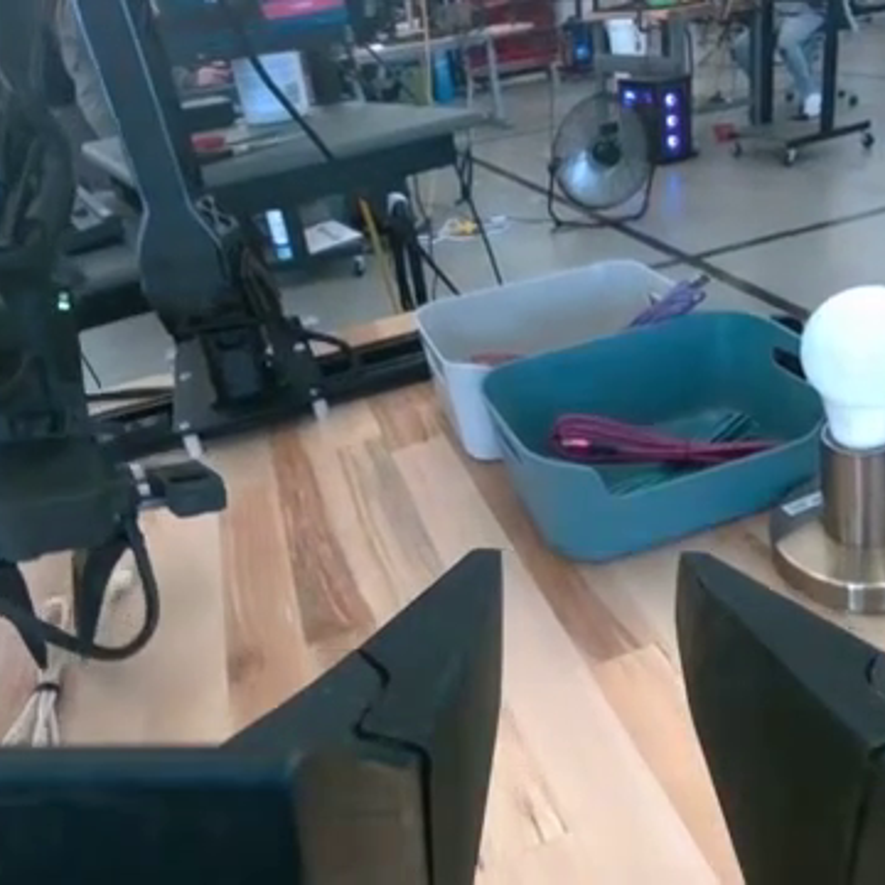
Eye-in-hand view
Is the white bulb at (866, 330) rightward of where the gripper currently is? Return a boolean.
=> true
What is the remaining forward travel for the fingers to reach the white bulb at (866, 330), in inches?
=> around 10.2 inches
